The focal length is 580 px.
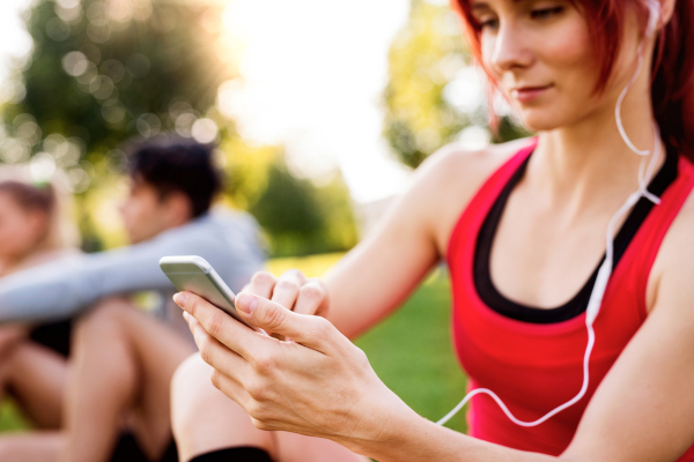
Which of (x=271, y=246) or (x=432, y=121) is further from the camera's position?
(x=271, y=246)

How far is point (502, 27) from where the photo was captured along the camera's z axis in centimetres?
154

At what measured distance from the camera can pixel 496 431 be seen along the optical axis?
5.47ft

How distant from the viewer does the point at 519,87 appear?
1525 mm

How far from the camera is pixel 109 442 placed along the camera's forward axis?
8.06 feet

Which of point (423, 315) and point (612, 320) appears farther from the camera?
point (423, 315)

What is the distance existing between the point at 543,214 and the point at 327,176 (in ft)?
149

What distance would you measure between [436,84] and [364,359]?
19.2 metres

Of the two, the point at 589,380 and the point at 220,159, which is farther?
the point at 220,159

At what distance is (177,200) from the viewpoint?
3.65 m

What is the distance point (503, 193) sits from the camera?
5.98 feet

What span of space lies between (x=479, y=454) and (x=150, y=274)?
7.14 ft

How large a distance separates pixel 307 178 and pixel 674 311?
4181cm

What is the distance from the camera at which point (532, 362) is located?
4.89ft

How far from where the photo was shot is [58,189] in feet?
14.1

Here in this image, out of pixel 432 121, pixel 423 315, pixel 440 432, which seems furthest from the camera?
pixel 432 121

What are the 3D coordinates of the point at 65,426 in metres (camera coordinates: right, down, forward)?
(-1.41, 0.98, 2.89)

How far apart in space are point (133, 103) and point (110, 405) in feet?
53.9

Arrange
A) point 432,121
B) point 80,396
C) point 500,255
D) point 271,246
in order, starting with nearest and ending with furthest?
point 500,255, point 80,396, point 432,121, point 271,246

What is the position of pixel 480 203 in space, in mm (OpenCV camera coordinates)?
(424, -86, 1838)

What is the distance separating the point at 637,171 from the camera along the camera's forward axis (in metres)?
1.58

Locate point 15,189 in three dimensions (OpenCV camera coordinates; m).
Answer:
(-2.28, -0.28, 3.98)

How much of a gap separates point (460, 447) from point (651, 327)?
1.66 ft
